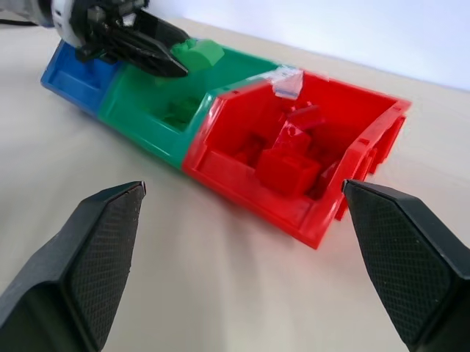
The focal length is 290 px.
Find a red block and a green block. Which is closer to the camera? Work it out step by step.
Red block: at (280, 155), depth ~ 19.1 cm
Green block: at (165, 126), depth ~ 24.7 cm
Comparison: 19.1 < 24.7
Closer to the camera: red block
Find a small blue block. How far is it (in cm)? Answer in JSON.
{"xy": [81, 82], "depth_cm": 29.9}
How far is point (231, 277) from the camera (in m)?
0.189
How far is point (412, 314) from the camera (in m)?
0.067
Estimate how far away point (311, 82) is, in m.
0.296
